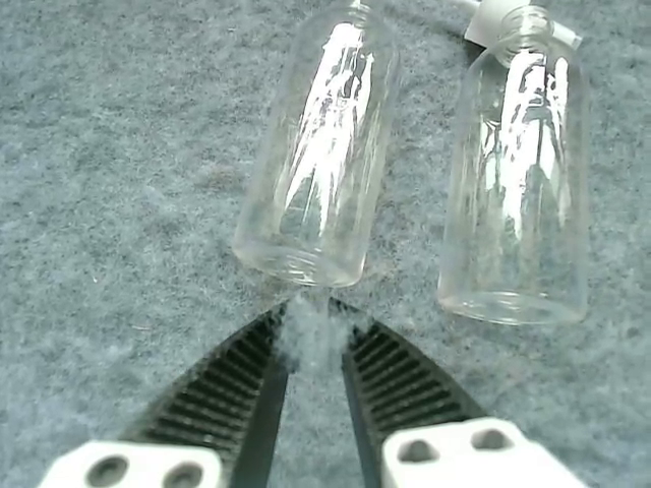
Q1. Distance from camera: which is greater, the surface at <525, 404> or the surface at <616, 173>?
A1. the surface at <616, 173>

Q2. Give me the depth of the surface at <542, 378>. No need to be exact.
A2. 151 millimetres

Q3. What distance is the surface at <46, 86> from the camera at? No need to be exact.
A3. 197 millimetres

